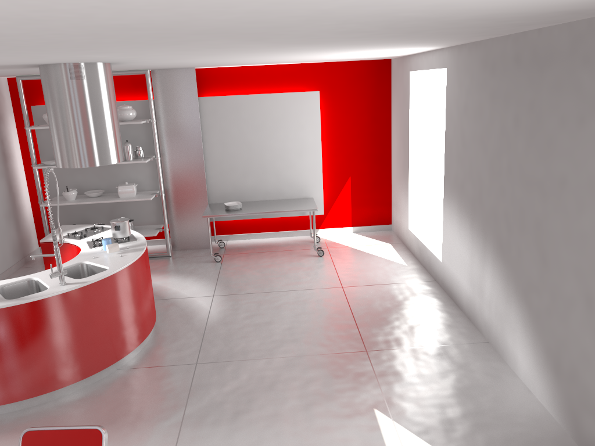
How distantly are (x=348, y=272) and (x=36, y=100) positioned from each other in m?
5.06

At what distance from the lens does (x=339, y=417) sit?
3.69 meters

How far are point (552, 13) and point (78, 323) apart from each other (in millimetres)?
3832

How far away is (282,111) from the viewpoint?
288 inches

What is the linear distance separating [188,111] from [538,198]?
4996 millimetres

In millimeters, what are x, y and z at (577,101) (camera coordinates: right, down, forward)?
(1671, -727, 3077)

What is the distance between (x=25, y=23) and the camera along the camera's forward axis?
2005 mm

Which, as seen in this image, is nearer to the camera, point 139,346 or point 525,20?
point 525,20

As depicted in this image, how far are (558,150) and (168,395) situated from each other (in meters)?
3.34

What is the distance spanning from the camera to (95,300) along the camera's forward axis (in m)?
4.17

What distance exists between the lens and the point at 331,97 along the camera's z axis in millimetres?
7605

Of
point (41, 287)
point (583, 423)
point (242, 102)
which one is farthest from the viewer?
point (242, 102)

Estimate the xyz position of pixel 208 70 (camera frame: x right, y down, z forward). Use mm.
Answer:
(-1282, -2193, 7409)

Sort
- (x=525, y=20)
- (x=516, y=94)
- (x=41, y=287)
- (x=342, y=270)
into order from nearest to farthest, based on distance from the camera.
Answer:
(x=525, y=20) → (x=516, y=94) → (x=41, y=287) → (x=342, y=270)

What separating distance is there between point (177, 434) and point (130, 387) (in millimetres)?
809

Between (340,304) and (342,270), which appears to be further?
(342,270)

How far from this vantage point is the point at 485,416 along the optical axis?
11.9 feet

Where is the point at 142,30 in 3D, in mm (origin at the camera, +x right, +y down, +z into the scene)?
(-730, -908, 2430)

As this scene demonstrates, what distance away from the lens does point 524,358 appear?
12.9 ft

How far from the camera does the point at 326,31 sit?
2940mm

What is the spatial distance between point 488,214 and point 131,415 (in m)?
3.31

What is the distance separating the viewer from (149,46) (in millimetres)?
3349
